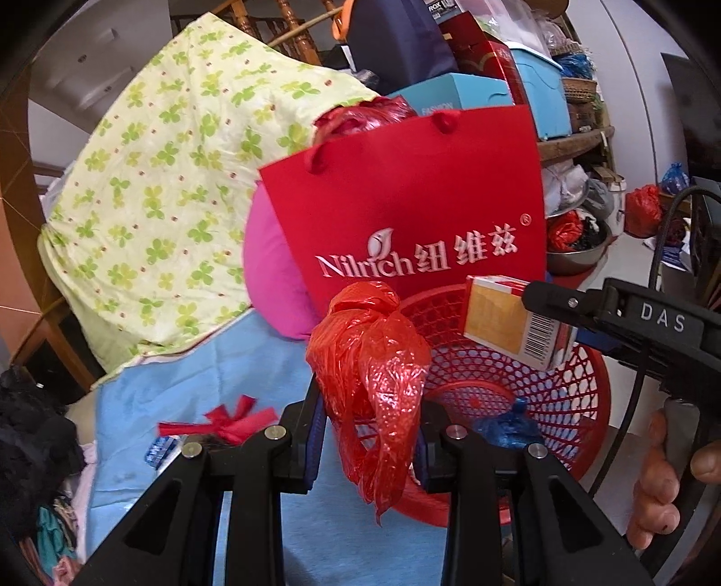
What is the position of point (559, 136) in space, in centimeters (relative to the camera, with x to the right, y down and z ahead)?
(68.8, -58.3, 60.5)

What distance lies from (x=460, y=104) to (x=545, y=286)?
1.507 feet

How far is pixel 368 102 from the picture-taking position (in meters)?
0.415

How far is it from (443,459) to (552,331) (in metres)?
0.114

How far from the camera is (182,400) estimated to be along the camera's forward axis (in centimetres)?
52.4

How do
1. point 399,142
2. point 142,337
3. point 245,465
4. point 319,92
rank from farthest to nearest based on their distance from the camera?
point 142,337, point 319,92, point 399,142, point 245,465

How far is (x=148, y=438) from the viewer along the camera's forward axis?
0.440 meters

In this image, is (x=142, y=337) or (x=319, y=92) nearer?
(x=319, y=92)

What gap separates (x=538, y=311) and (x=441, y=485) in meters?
0.119

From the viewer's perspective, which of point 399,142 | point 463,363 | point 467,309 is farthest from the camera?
point 463,363

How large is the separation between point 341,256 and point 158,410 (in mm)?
606

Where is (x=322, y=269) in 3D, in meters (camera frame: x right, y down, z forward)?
(-0.045, -0.050, 0.359)

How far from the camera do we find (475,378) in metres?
0.329

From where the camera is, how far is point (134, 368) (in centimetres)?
62.5

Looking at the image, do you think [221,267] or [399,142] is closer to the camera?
[399,142]

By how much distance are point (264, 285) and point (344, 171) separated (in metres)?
0.362

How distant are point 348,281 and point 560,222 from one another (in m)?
1.049

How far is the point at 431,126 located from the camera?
8.07 inches

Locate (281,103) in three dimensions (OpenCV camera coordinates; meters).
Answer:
(-0.191, -0.513, 0.534)

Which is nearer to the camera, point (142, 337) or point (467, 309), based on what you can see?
point (467, 309)

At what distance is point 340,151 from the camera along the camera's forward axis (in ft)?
0.774

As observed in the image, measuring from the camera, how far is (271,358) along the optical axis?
550 millimetres

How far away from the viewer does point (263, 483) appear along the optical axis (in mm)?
55
